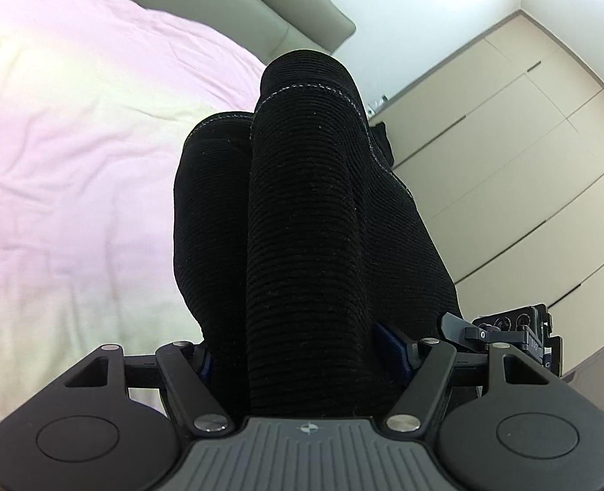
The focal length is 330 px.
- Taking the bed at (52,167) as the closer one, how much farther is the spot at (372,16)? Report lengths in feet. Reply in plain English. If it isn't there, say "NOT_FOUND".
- Depth difference is 3.5 feet.
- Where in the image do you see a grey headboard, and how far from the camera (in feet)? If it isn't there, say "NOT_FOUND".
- (288,5), 3.6 feet
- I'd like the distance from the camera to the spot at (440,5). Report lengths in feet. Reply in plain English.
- Estimated at 4.6 feet.
